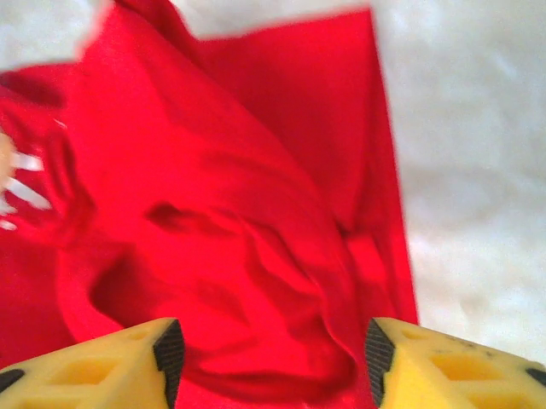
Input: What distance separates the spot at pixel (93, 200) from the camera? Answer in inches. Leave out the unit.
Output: 7.7
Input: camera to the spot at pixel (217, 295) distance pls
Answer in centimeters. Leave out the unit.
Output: 18.3
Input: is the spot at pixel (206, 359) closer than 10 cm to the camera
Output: No
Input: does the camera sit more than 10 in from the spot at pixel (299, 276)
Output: No
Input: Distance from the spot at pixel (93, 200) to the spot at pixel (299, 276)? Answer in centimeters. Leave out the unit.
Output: 12.8
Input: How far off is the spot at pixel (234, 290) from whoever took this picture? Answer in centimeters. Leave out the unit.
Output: 18.0
